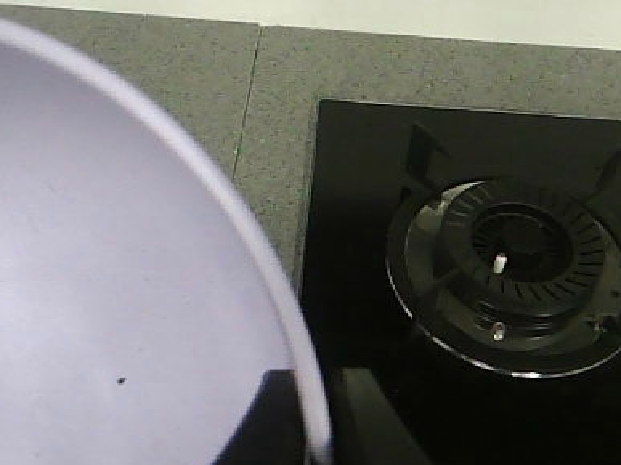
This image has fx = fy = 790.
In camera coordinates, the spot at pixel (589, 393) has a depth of 487 millimetres.
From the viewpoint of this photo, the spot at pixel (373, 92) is 671 millimetres away.
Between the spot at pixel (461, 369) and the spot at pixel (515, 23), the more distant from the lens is the spot at pixel (515, 23).
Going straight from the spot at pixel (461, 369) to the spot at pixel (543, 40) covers 361 millimetres.
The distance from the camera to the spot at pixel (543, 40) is 719 millimetres.
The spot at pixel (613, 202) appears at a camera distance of 591 millimetres.
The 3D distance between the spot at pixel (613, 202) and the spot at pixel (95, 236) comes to 510 millimetres.
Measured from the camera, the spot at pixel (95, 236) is 158 millimetres away.
